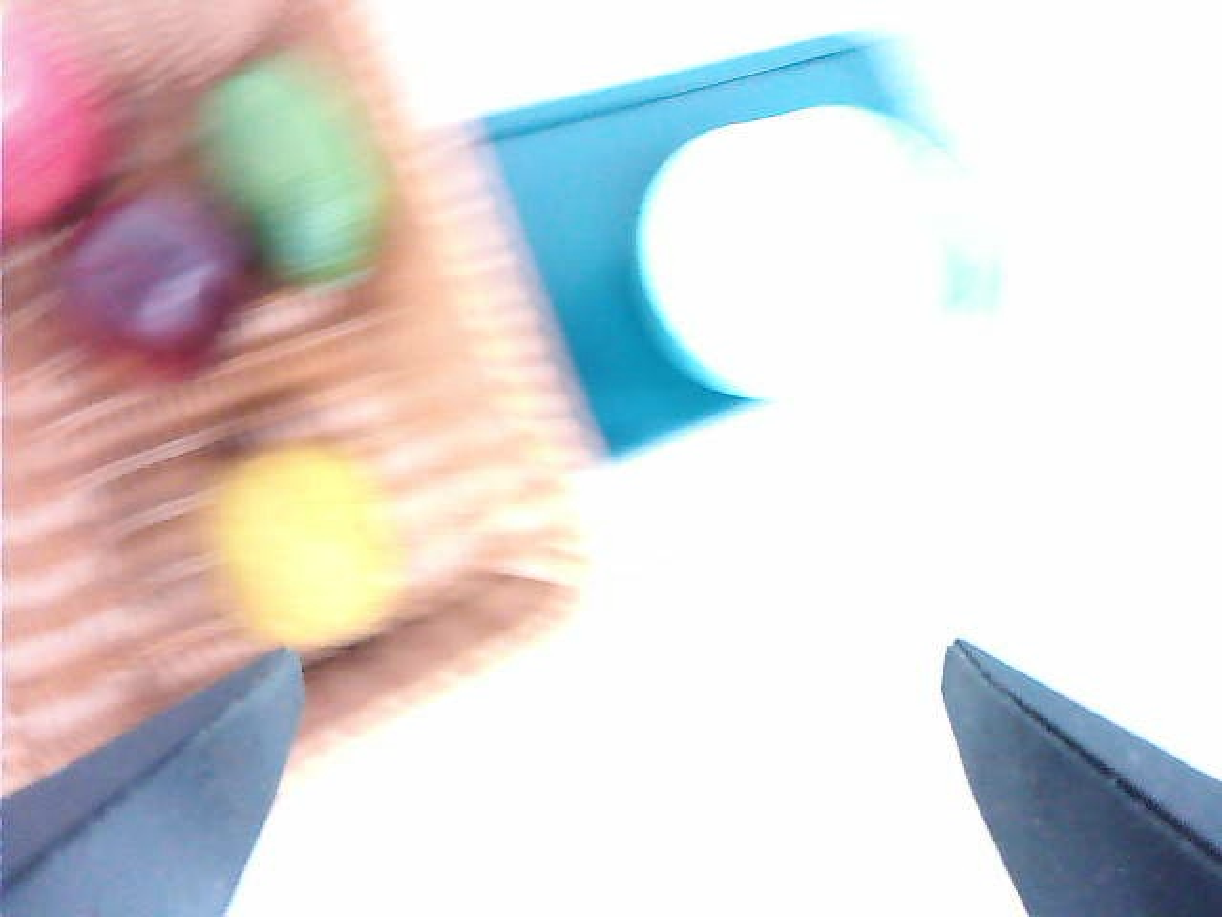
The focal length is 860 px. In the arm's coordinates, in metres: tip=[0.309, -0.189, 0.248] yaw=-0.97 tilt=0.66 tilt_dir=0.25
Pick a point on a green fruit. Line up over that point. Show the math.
Green fruit: pixel (291, 153)
Spot straight below the gripper: (476, 680)
Gap right in the picture ≈ -0.074 m
Gap up in the picture ≈ 0.170 m
Picture right, in the arm's axes = (cos(yaw), sin(yaw)) = (cos(-0.97), sin(-0.97)) = (0.565, -0.825)
Picture up, in the arm's axes = (-sin(yaw), cos(yaw)) = (0.825, 0.565)
Move = gap right * picture right + gap up * picture up = -0.074 * (0.565, -0.825) + 0.170 * (0.825, 0.565) = (0.098, 0.157) m
New position = tip + move = (0.309, -0.189) + (0.098, 0.157) = (0.407, -0.032) m
Length of the move = sqrt(0.098^2 + 0.157^2) = 0.185 m
Already lined up (within 0.02 m)? 0.185 >= 0.02, so no
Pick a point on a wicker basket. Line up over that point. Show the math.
Wicker basket: pixel (422, 367)
Spot straight below the gripper: (476, 680)
Gap right in the picture ≈ -0.027 m
Gap up in the picture ≈ 0.119 m
Picture right, in the arm's axes = (cos(yaw), sin(yaw)) = (cos(-0.97), sin(-0.97)) = (0.565, -0.825)
Picture up, in the arm's axes = (-sin(yaw), cos(yaw)) = (0.825, 0.565)
Move = gap right * picture right + gap up * picture up = -0.027 * (0.565, -0.825) + 0.119 * (0.825, 0.565) = (0.083, 0.090) m
New position = tip + move = (0.309, -0.189) + (0.083, 0.090) = (0.392, -0.099) m
Length of the move = sqrt(0.083^2 + 0.090^2) = 0.122 m
Already lined up (within 0.02 m)? 0.122 >= 0.02, so no
